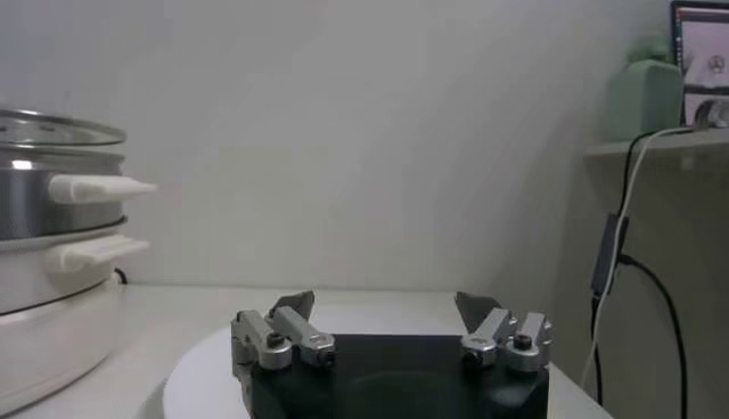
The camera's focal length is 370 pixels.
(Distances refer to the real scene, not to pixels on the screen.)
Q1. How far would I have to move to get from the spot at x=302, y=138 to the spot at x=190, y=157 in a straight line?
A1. 7.9 inches

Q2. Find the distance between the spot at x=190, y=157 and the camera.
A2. 25.9 inches

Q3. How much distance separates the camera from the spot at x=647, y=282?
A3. 28.9 inches

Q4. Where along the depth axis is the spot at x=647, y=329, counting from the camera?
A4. 29.3 inches

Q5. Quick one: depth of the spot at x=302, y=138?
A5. 26.2 inches

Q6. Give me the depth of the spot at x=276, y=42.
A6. 25.6 inches

